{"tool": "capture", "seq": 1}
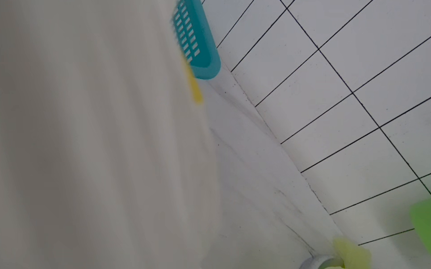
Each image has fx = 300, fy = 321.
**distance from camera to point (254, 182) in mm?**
The depth is 444 mm.

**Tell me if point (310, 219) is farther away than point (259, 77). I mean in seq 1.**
no

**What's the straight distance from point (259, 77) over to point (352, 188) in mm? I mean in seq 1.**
About 224 mm.

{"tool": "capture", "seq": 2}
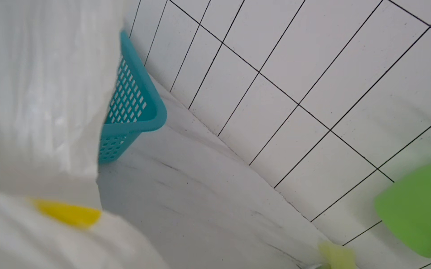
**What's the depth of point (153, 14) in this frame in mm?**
Estimated at 560 mm.

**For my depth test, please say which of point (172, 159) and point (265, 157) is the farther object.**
It's point (265, 157).

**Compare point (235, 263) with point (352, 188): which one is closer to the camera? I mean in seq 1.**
The nearer one is point (235, 263).

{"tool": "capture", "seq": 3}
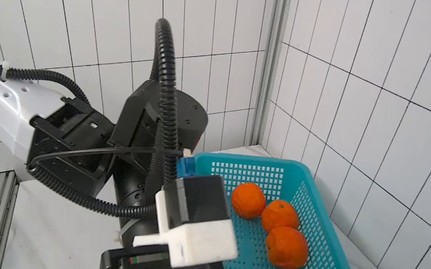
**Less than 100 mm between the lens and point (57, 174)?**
no

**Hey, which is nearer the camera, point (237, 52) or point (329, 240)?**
Point (329, 240) sits closer.

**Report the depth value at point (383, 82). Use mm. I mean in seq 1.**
437 mm.

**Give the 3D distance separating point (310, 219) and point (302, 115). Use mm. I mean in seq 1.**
Somewhere around 154 mm.

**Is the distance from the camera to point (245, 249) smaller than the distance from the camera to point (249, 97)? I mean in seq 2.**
yes

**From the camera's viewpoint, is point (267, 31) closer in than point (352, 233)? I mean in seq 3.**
no

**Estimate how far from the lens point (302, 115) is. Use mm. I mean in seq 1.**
That's 513 mm.

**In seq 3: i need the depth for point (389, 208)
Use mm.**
608 mm.

